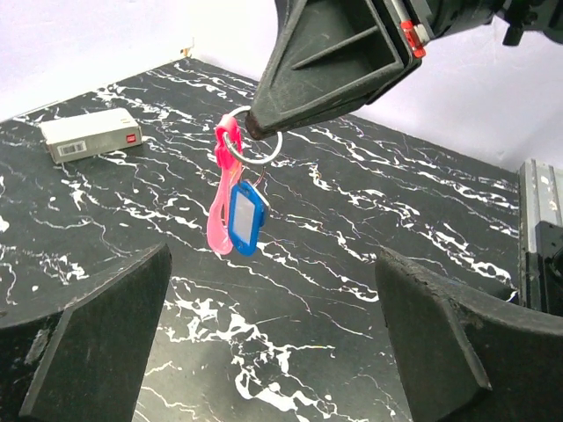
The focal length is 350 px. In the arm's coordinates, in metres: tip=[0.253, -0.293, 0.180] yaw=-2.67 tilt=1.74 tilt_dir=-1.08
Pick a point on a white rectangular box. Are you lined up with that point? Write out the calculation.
White rectangular box: pixel (92, 134)
Going straight down, the gripper lands at: (242, 408)
Error right in the picture: about -0.221 m
Error up in the picture: about 0.302 m
Picture right, in the arm's axes = (cos(yaw), sin(yaw)) = (cos(-2.67), sin(-2.67)) = (-0.891, -0.454)
Picture up, in the arm's axes = (-sin(yaw), cos(yaw)) = (0.454, -0.891)
Move = error right * picture right + error up * picture up = -0.221 * (-0.891, -0.454) + 0.302 * (0.454, -0.891) = (0.334, -0.169) m
Target = tip + move = (0.253, -0.293) + (0.334, -0.169) = (0.587, -0.462) m
Distance to move = sqrt(0.334^2 + (-0.169)^2) = 0.374 m
Lined up (within 0.02 m)? 0.374 >= 0.02, so no
